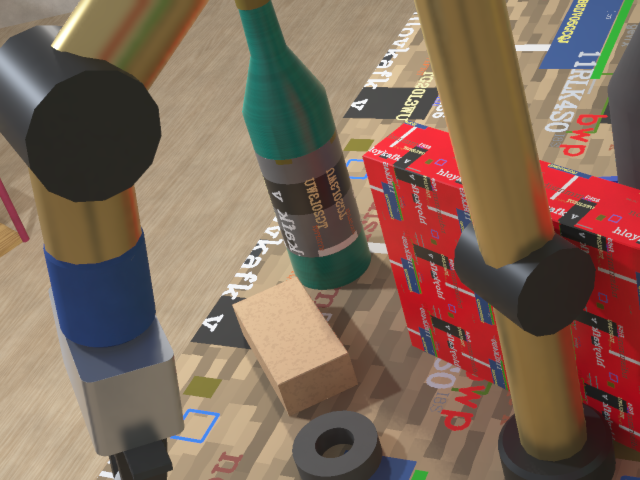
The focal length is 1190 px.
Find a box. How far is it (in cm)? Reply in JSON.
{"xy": [295, 345], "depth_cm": 101.5}
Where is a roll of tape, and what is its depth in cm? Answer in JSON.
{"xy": [333, 435], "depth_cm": 95.8}
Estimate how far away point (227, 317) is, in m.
1.129
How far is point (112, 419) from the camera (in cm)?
60.1
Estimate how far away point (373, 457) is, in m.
0.925
